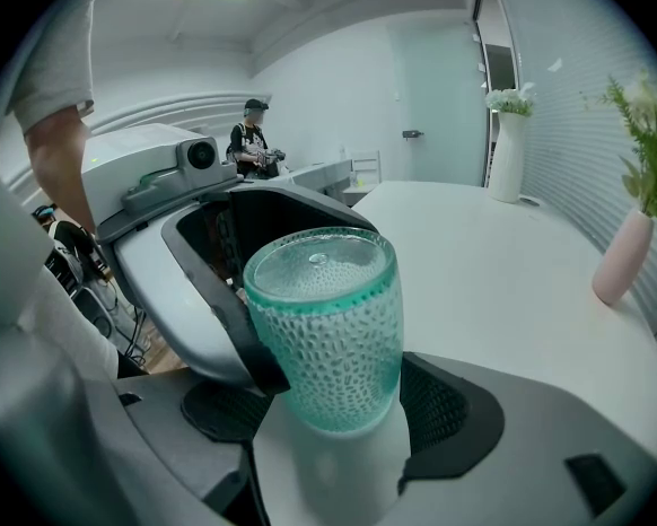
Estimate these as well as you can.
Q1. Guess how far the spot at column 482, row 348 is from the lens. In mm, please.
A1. It's 105 millimeters away.

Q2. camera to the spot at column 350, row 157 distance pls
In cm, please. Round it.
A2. Roughly 206 centimeters.

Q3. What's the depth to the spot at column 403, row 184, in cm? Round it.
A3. I'd estimate 55 centimeters.

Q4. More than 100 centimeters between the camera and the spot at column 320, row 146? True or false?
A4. True

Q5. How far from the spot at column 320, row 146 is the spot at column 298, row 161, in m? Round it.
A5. Straight line: 0.49 meters.

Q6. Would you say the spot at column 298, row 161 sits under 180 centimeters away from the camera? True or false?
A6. False

